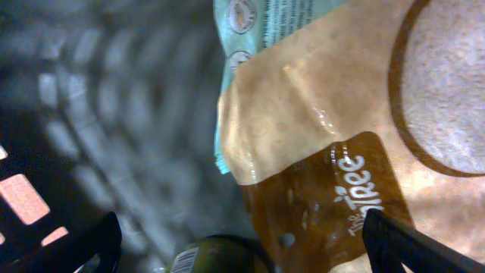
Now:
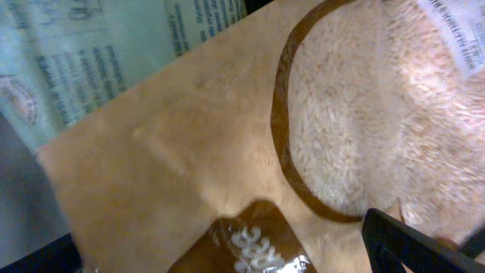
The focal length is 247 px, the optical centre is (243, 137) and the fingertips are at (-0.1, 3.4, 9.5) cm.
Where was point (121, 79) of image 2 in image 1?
[310, 13]
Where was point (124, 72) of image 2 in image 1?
[314, 8]
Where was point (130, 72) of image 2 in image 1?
[317, 9]
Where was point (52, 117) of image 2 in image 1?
[258, 30]
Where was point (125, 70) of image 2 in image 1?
[314, 7]
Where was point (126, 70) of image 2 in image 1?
[316, 7]
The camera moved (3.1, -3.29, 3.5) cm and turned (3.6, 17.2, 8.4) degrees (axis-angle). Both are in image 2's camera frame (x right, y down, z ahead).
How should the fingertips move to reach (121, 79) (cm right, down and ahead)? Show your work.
Same point in image 1: (310, 13)
Lens distortion: small
Corrected for the turn = (310, 13) rotated by (-3.6, -17.2, -8.4) degrees = (217, 32)
Disparity in x = 217 - 121 = 96 px
Pixels from centre = 217 - 243 = -26 px
Depth = (focal length * move right - pixels from centre * move ahead) / disparity = (247 * 3.1 - (-26) * 3.5) / 96 = (765.7 - (-91)) / 96 = 856.7 / 96 = 8.9 cm
Right of the camera = (x - centre x) * depth / focal length = (121 - 243) * 8.9 / 247 = -4.4 cm
Down from the camera = (y - centre y) * depth / focal length = (79 - 137) * 8.9 / 247 = -2.1 cm
From the fingertips = (right, down, depth) - fingertips = (-4.4, -2.1, 8.9) - (-0.1, 3.4, 9.5) = (-4.3, -5.5, -0.6) cm
Between the fingers? no
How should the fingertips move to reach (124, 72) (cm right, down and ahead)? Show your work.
Same point in image 1: (314, 8)
Lens distortion: small
Corrected for the turn = (314, 8) rotated by (-3.6, -17.2, -8.4) degrees = (220, 27)
Disparity in x = 220 - 124 = 96 px
Pixels from centre = 220 - 243 = -23 px
Depth = (focal length * move right - pixels from centre * move ahead) / disparity = (247 * 3.1 - (-23) * 3.5) / 96 = (765.7 - (-80.5)) / 96 = 846.2 / 96 = 8.8 cm
Right of the camera = (x - centre x) * depth / focal length = (124 - 243) * 8.8 / 247 = -4.2 cm
Down from the camera = (y - centre y) * depth / focal length = (72 - 137) * 8.8 / 247 = -2.3 cm
From the fingertips = (right, down, depth) - fingertips = (-4.2, -2.3, 8.8) - (-0.1, 3.4, 9.5) = (-4.1, -5.7, -0.7) cm
Between the fingers? no
